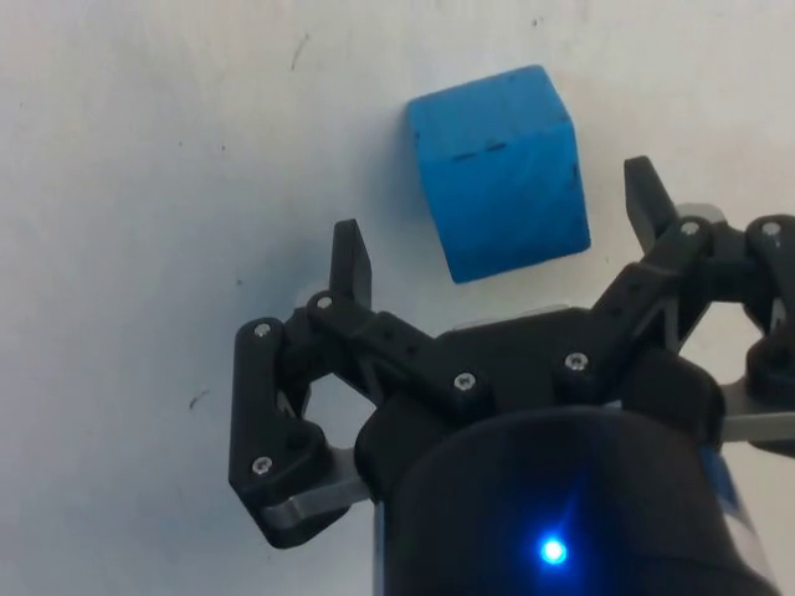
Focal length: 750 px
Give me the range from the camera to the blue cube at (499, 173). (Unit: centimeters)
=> About 23.8 cm.
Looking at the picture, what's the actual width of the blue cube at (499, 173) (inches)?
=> About 1.9 in.
